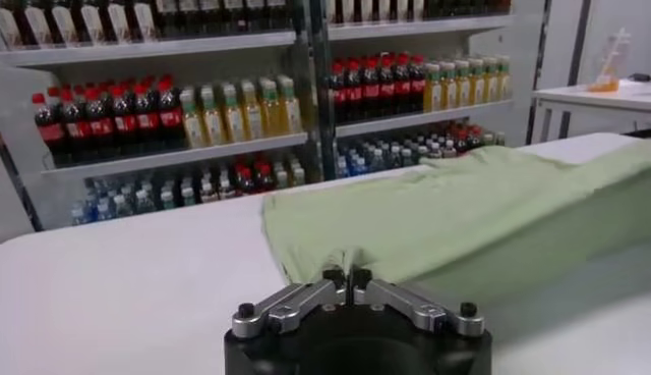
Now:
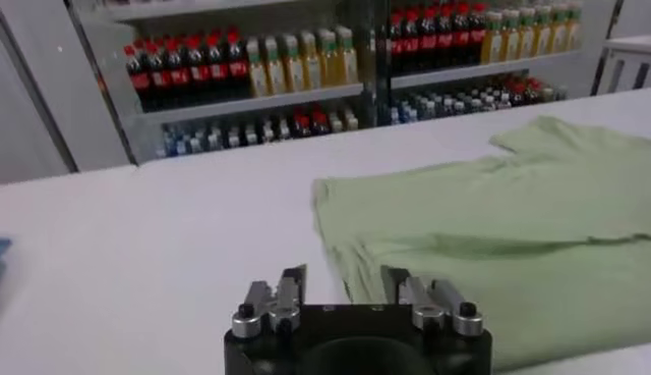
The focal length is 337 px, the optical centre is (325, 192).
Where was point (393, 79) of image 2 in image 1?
[337, 128]
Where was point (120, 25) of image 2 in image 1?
[32, 71]
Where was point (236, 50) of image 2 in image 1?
[167, 99]
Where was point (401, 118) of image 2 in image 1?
[349, 167]
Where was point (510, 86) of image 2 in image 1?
[453, 132]
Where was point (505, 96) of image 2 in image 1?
[449, 142]
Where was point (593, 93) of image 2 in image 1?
[528, 140]
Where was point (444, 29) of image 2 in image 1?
[385, 78]
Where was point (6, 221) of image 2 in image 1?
out of view
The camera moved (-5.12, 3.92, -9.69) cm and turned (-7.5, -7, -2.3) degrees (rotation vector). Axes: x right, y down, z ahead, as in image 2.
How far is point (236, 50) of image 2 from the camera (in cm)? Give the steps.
Match in image 1: (167, 99)
Lens distortion: small
Without the rotation = (167, 99) rotated by (7.5, 7, 2.3) degrees = (213, 50)
Disparity in x = 213 − 236 = -23 px
Pixels from centre = 213 − 325 = -112 px
Depth = (focal length × move right − pixels from centre × move ahead) / disparity = (337 × (-5.12) − (-112) × (-9.69)) / (-23) = (-1725.44 − 1085.28) / (-23) = -2810.72 / (-23) = 122.2 cm
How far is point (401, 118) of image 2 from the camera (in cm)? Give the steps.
Match in image 1: (349, 167)
Lens distortion: small
Without the rotation = (349, 167) rotated by (7.5, 7, 2.3) degrees = (394, 123)
Disparity in x = 394 − 401 = -7 px, too small to triangulate
Depth ≈ 151.0 cm
